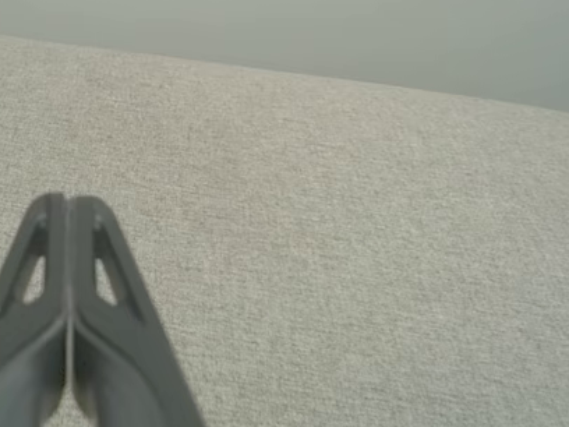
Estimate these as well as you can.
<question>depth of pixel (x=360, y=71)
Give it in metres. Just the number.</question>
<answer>0.734</answer>
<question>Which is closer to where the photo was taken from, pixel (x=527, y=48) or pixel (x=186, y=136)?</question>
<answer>pixel (x=186, y=136)</answer>
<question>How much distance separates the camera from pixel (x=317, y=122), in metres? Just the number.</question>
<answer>0.428</answer>
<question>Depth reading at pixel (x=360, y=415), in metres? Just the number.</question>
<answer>0.275</answer>
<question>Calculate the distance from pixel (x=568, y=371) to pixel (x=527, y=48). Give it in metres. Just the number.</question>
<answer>0.481</answer>
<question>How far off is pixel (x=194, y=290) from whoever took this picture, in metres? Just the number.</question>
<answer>0.290</answer>
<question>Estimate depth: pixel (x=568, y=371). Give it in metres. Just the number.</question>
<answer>0.326</answer>
